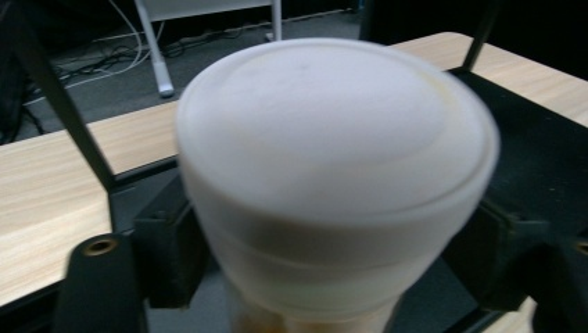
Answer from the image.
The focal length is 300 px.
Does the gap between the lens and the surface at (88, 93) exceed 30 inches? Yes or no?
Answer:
Yes
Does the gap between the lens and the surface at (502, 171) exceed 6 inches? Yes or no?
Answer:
Yes
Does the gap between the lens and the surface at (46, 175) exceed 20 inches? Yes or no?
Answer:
No
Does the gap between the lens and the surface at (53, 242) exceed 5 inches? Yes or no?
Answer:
Yes
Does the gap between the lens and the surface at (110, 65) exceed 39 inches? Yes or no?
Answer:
Yes
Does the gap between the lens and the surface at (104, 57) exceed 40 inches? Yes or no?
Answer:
Yes
